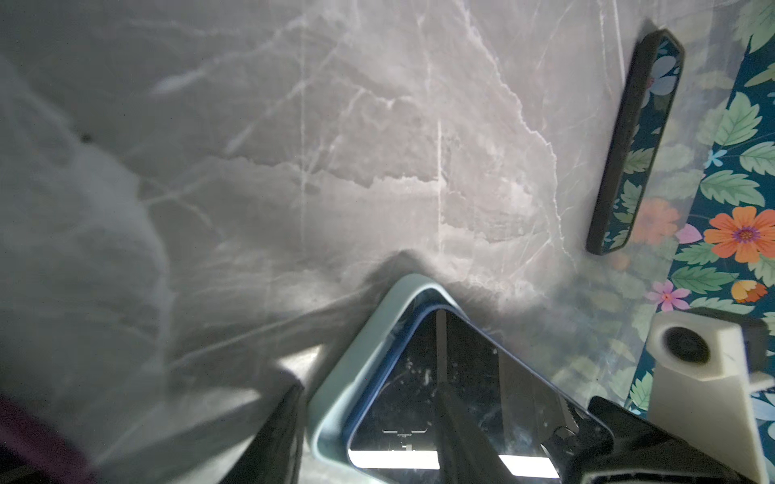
Query: How distant is the light blue case at x=332, y=402 from the gripper fingertips? I need it in inches.
Result: 0.5
Query: If the end effector wanted to touch the phone at x=518, y=407, how should it shift along each of its own axes? I need it in inches. Positive means left and up and forward.
Result: (-3.0, -1.8, 1.1)
